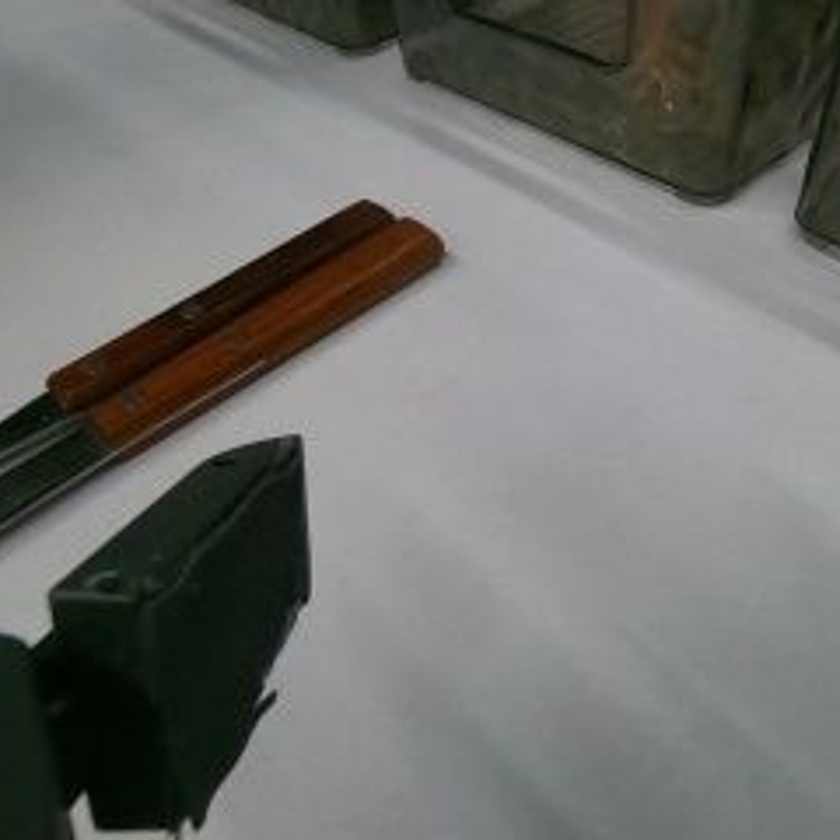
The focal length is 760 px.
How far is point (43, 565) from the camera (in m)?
0.154
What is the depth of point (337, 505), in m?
0.161
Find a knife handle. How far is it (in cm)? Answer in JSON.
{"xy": [103, 372], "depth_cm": 17.7}
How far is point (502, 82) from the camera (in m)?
0.255
